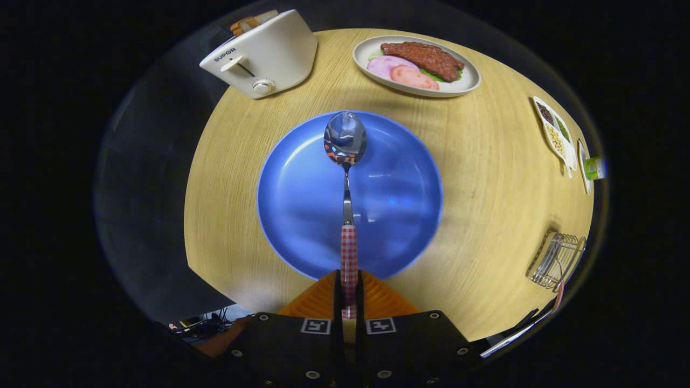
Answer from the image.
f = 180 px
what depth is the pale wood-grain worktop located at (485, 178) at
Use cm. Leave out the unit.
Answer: 17.1
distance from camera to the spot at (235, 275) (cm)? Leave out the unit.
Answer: 23.9
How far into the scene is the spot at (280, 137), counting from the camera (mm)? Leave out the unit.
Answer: 221
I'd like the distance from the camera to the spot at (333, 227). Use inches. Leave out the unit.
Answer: 7.8
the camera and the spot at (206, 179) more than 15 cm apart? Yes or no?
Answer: yes
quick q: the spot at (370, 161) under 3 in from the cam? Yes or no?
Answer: no
